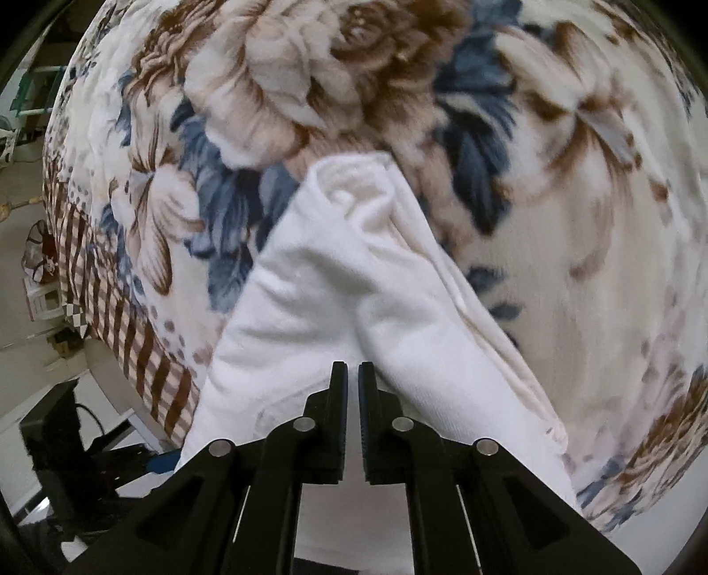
Now find how far the spot at pixel 207,321 is from the spot at pixel 455,204. Report lengths in inches. Roughly is fine. Roughly 8 in
Now find how far the spot at pixel 234,100 is from the spot at pixel 464,147. Report lengths in inches. Roughly is fine. Roughly 7 in
Now find how far the spot at pixel 445,182 is from the spot at pixel 149,408. Report lengths in inches. Roughly is fine. Roughly 17 in
How far is the spot at pixel 455,204 from me, looking through this camera? Report lengths in inches. Roughly is fine. Roughly 6 in
The spot at pixel 234,100 — depth? Report lengths in inches. Roughly is fine. Roughly 6 in
Is the distance from the camera to the spot at pixel 207,321 smaller than the distance from the camera to the spot at pixel 464,147? Answer yes or no. No
Could you estimate how far the spot at pixel 445,182 is from the camera? Report lengths in inches. Roughly is fine. Roughly 5 in
